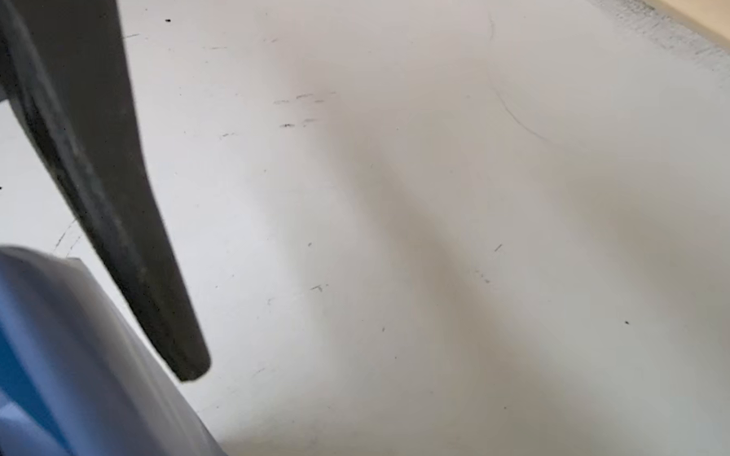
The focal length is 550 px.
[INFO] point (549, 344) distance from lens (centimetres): 27.7
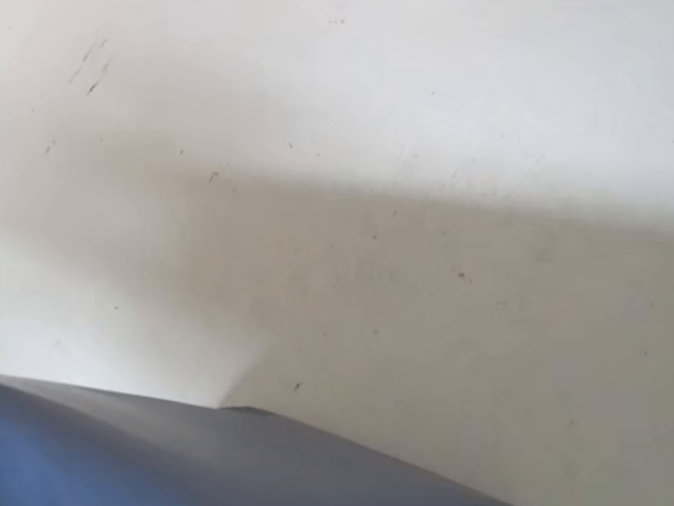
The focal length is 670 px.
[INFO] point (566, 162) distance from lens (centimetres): 22.8
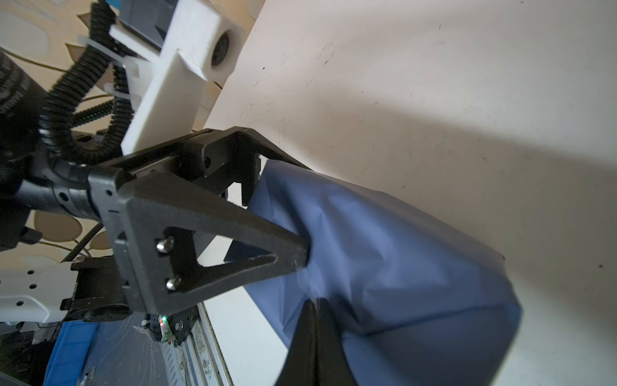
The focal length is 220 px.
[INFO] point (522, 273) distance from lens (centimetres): 15.6
